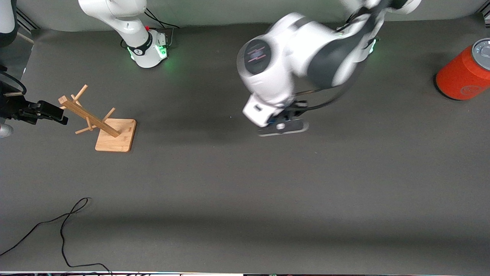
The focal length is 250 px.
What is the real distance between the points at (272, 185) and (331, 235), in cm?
29.1
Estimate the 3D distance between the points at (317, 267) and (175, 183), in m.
0.648
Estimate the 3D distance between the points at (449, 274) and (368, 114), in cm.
66.3
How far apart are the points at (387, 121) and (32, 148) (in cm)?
161.4
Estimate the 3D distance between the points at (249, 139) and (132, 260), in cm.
66.4
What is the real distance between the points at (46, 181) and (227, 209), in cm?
80.1
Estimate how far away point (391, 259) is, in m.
0.920
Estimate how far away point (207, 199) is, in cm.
102.7
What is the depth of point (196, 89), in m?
1.214
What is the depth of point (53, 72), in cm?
128.7
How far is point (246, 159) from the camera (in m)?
1.080
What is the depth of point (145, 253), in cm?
96.3
